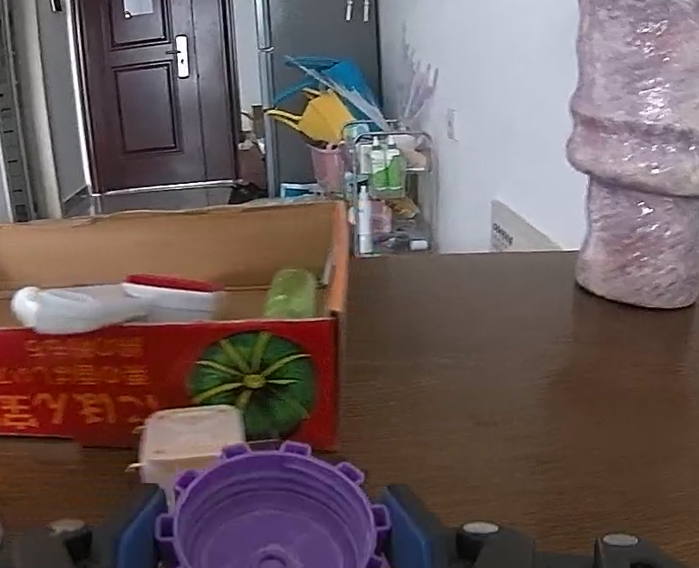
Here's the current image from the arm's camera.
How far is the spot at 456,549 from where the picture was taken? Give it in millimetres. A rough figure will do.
100 millimetres or so.

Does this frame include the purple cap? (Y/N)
Y

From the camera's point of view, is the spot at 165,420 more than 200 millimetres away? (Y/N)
Y

